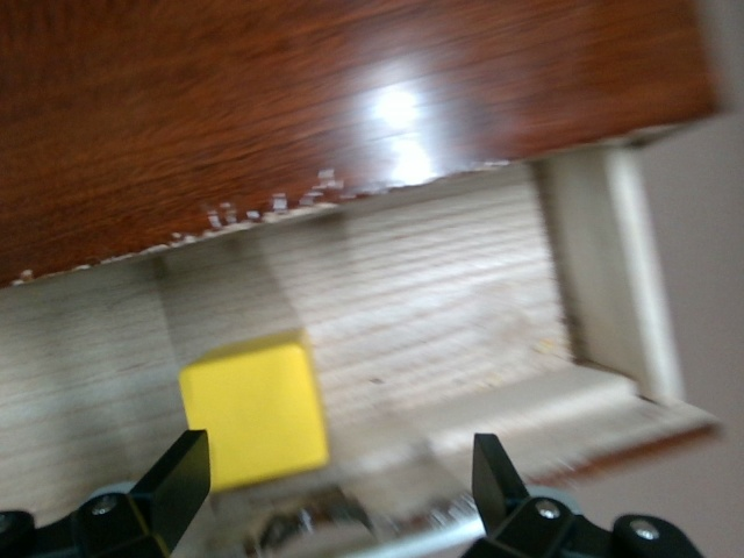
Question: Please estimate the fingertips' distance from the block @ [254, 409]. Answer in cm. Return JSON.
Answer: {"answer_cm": 3.5}

